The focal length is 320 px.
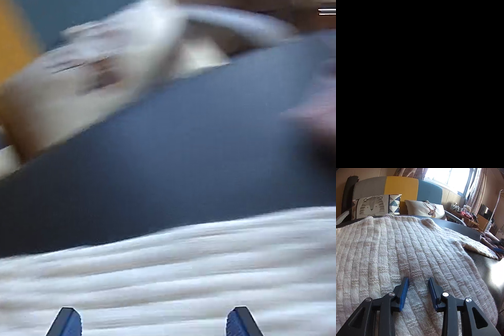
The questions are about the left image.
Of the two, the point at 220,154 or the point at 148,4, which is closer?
the point at 220,154

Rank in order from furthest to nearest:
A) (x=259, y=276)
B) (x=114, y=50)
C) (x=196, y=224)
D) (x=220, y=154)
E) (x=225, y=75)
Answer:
(x=114, y=50) → (x=225, y=75) → (x=220, y=154) → (x=196, y=224) → (x=259, y=276)

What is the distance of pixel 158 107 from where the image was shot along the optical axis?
373 millimetres

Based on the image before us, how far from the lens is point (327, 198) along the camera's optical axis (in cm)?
19.2

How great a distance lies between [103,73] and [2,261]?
58.0cm

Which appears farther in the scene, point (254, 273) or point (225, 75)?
point (225, 75)

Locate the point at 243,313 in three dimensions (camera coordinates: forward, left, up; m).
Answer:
(0.101, -0.028, -0.050)

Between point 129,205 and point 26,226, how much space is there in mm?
115

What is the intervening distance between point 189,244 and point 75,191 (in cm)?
15.1

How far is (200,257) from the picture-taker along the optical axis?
18.0 centimetres

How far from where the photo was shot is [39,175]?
355 millimetres

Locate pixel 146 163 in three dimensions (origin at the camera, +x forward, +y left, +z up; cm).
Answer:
(29.3, 2.0, 0.4)

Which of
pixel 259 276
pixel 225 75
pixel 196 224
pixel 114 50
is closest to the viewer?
pixel 259 276

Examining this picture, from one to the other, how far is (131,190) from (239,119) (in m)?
0.12

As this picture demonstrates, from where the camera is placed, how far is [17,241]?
27.1 cm

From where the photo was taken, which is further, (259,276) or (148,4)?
(148,4)

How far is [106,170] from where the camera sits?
307 mm

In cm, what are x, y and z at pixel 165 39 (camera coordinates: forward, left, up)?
(76.7, 0.2, 33.4)

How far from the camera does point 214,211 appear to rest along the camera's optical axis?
0.712 feet

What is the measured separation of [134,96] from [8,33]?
0.43 meters

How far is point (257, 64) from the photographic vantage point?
38.6cm

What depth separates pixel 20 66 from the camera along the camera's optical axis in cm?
80.4

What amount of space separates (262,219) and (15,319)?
0.596 ft
